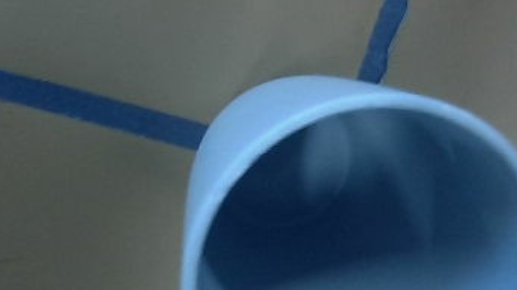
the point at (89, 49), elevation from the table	0 mm
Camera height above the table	248 mm
